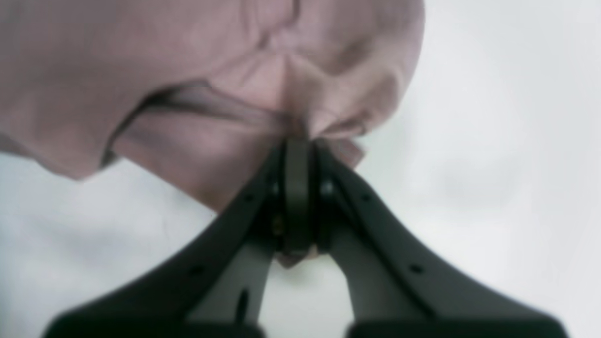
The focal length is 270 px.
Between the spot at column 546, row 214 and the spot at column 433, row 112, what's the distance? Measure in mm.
approx. 85 mm

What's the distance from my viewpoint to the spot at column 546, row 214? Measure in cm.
approx. 14.8 cm

